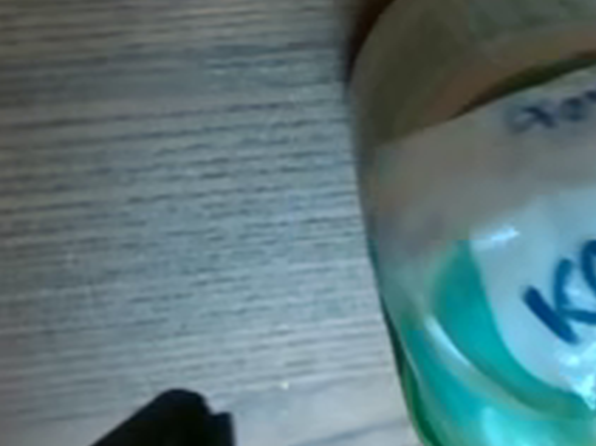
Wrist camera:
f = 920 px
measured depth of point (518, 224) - 81 mm
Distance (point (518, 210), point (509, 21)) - 64 mm
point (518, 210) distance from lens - 81 mm
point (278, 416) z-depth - 238 mm
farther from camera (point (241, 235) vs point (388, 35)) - Point (241, 235)
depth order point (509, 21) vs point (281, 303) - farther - Point (281, 303)
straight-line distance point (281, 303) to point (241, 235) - 21 mm
